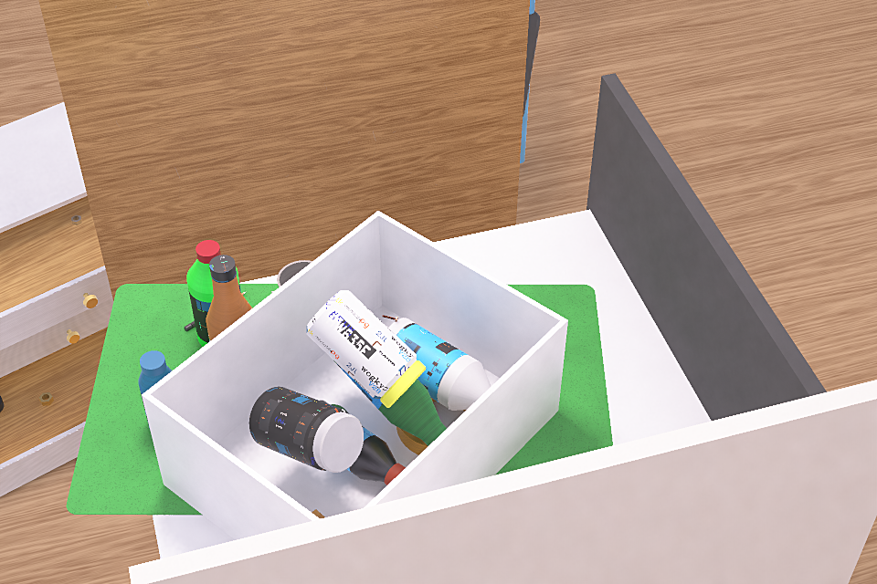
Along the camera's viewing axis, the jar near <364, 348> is 1.52m out.
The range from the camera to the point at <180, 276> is 2.27m.
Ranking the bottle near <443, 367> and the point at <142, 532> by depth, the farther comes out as the point at <142, 532>.
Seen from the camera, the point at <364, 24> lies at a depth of 2.02m.
